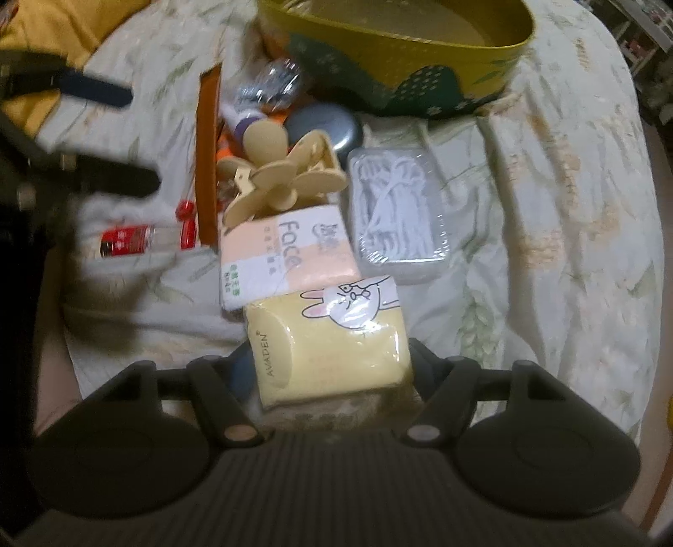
Question: Tell me the distance from the camera to the yellow tissue pack near (328,341). [millimetres] No need to be exact.
Answer: The camera depth at the yellow tissue pack near (328,341) is 122 millimetres.

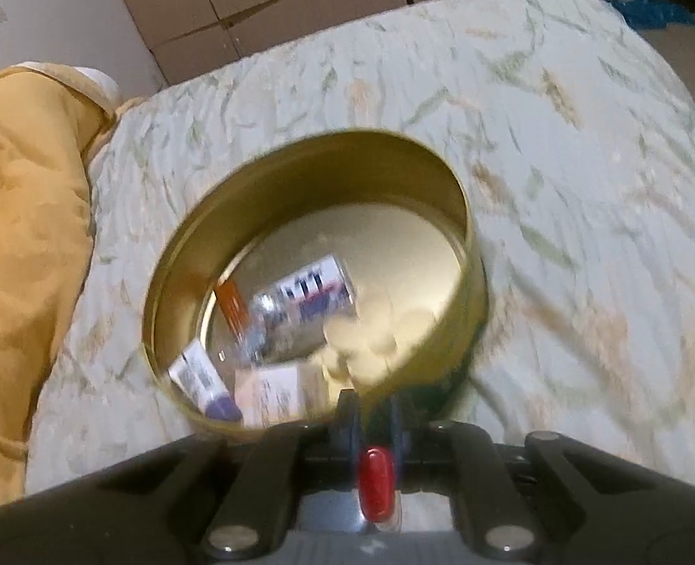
Question: Tell me the distance from the camera to the tin near (309,196). [millimetres] No need to be exact.
Answer: The camera depth at the tin near (309,196) is 473 millimetres.

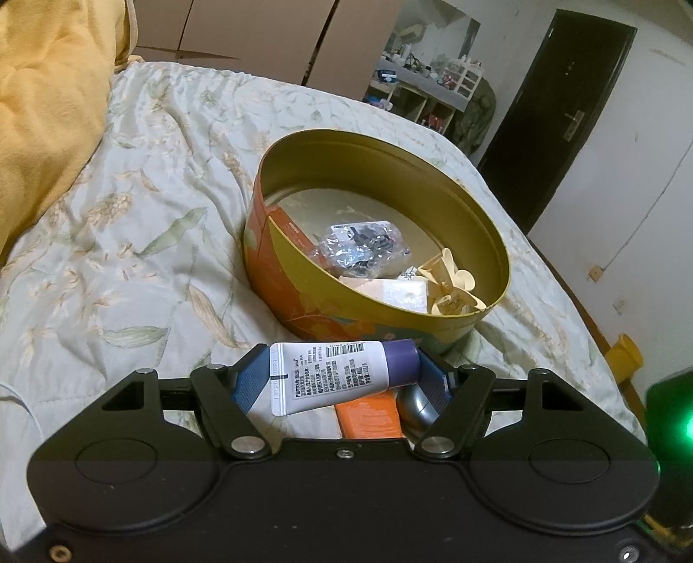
Question: Tell me the distance from the camera to the round tin near (455,320). [millimetres] No need to be exact.
Answer: The camera depth at the round tin near (455,320) is 224 millimetres.

